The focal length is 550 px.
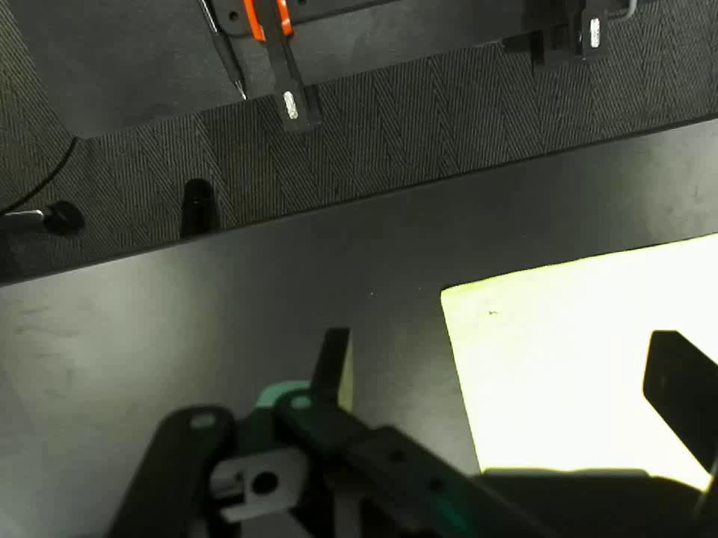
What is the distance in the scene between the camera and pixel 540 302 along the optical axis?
524 mm

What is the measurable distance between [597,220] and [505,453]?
271 millimetres

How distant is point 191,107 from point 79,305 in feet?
0.73

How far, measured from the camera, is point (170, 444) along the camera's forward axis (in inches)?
4.00

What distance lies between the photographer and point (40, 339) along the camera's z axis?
0.55m

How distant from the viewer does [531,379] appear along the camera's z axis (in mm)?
555

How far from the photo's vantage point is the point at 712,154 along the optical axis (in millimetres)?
469

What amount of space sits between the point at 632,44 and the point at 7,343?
1291mm

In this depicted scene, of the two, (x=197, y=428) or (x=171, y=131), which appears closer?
(x=197, y=428)

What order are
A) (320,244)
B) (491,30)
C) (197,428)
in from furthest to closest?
(320,244)
(491,30)
(197,428)

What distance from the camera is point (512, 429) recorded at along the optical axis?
0.58 meters

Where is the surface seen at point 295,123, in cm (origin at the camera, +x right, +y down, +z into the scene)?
(-5.3, -12.3, 46.8)

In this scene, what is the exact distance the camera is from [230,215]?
4.512 feet

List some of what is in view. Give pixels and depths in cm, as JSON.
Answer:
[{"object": "towel", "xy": [588, 359], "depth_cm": 54.5}, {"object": "clamp", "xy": [283, 67], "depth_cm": 43.7}]

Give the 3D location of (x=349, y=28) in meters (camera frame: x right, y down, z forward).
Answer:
(-0.007, -0.191, 0.437)

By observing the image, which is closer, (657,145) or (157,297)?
(657,145)

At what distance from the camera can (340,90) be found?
49.48 inches

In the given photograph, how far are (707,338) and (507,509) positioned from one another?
0.57 m
